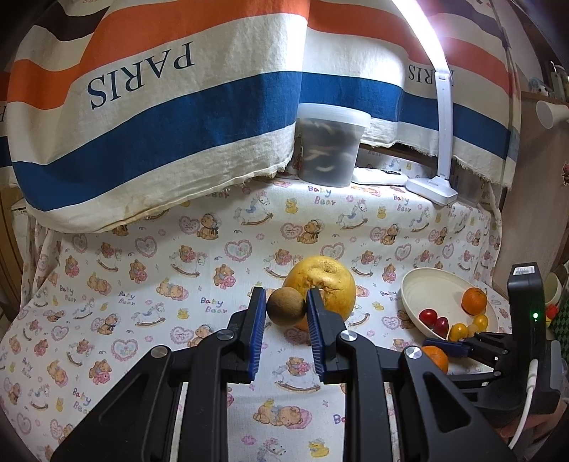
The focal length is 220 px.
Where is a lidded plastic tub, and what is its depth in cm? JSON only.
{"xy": [331, 146], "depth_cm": 25.5}
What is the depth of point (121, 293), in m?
0.247
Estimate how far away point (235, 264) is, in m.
0.292
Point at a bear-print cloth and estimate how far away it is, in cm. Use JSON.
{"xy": [142, 284], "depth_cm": 26.3}
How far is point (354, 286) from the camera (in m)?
0.232
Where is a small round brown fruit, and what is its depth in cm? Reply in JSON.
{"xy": [286, 312], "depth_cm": 11.2}
